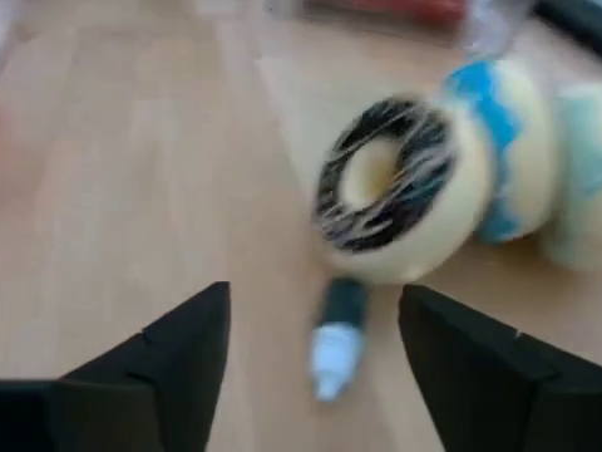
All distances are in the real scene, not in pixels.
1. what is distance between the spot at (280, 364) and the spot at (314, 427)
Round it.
approximately 1 inch
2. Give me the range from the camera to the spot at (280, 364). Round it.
approximately 6 inches
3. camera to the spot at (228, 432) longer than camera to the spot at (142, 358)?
yes
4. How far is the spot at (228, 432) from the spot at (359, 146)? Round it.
approximately 5 inches
